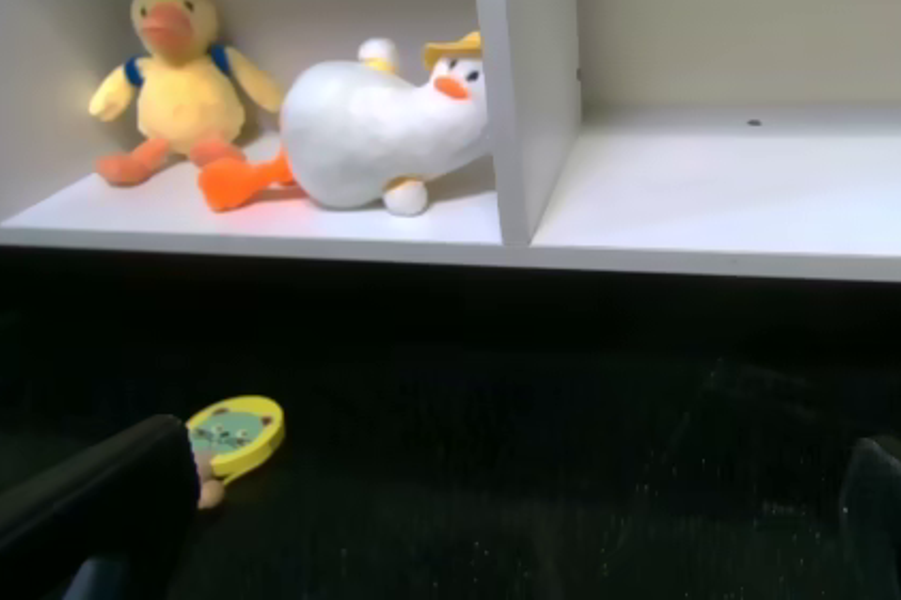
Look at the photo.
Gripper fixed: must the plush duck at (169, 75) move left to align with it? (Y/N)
N
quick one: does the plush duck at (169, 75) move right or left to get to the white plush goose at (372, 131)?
right
